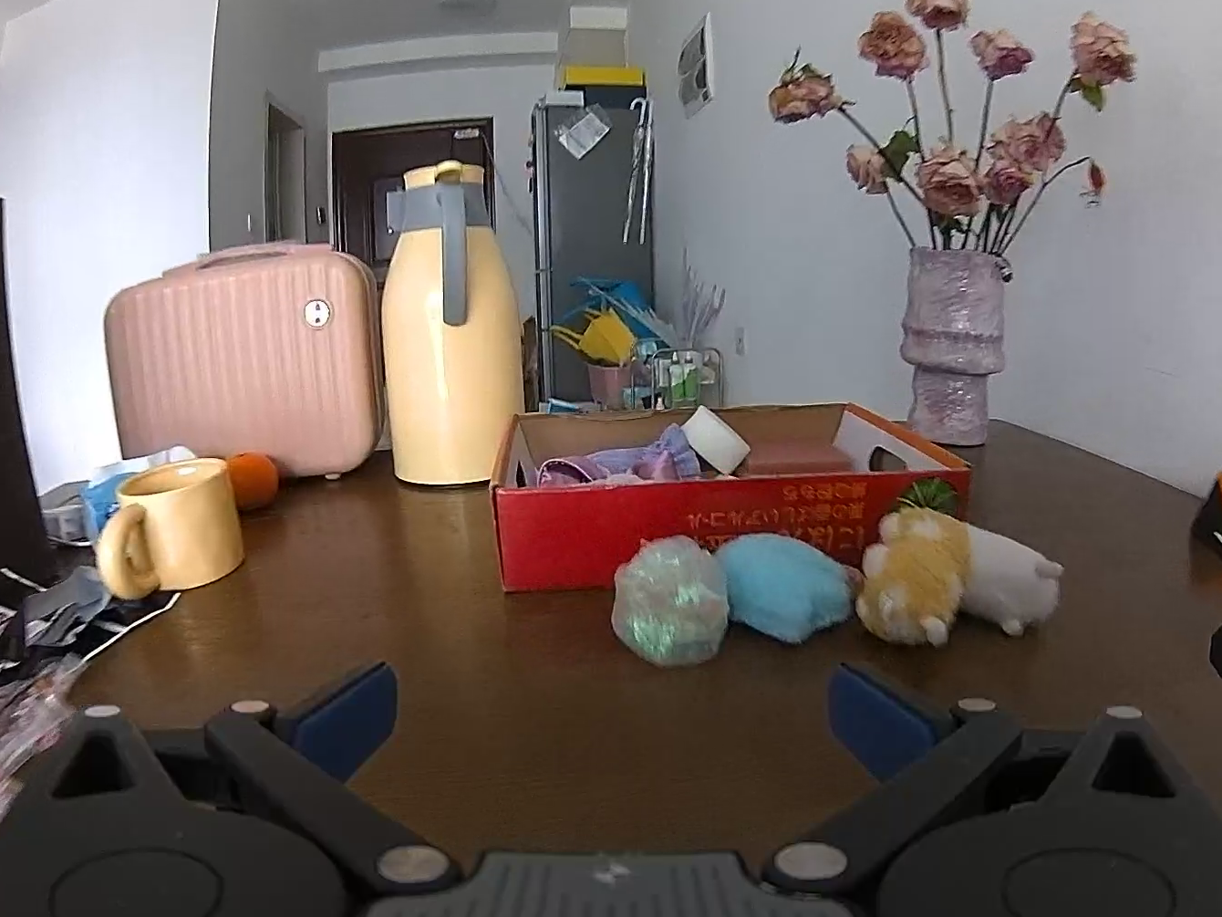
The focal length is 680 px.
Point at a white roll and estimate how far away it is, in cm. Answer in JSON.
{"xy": [718, 444], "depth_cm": 57.3}
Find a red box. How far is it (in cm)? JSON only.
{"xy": [561, 539], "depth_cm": 41.5}
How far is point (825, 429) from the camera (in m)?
0.643
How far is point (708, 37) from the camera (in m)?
1.988
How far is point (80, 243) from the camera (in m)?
2.139
